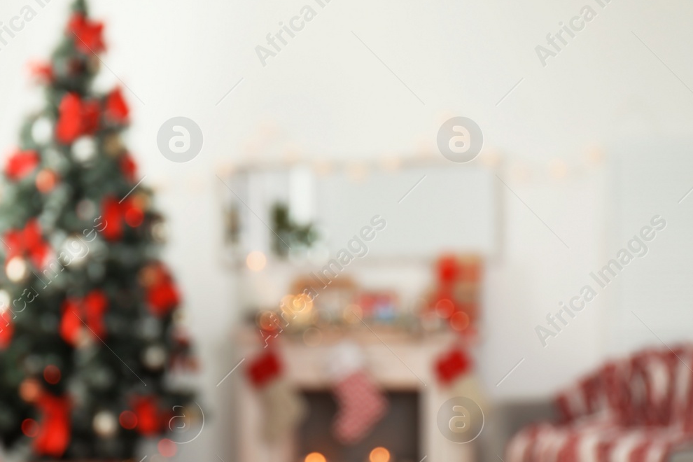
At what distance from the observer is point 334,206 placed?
5.38 m

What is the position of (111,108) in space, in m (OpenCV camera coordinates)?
(-1.02, -0.53, 4.70)

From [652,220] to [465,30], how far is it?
1.28 meters

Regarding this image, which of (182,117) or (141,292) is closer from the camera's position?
(141,292)

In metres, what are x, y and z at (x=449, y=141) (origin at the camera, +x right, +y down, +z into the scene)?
(0.50, -0.44, 5.29)

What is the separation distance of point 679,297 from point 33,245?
289cm

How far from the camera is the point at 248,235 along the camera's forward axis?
5.48 meters

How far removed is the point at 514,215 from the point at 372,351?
96 centimetres

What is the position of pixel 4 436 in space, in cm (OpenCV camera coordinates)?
(-147, 88, 457)

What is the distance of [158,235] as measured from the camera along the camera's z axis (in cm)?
480

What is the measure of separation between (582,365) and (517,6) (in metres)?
1.75

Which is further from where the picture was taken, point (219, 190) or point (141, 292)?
point (219, 190)

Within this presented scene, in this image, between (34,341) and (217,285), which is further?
(217,285)

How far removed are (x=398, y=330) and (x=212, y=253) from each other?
111cm

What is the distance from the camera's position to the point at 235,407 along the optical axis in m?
5.29

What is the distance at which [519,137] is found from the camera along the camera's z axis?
5.23 metres

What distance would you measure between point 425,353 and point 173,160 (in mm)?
1676

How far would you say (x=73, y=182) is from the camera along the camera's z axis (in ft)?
15.1

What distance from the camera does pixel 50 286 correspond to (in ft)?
14.8

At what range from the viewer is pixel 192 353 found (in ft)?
16.4

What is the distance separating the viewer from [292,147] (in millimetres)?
5461
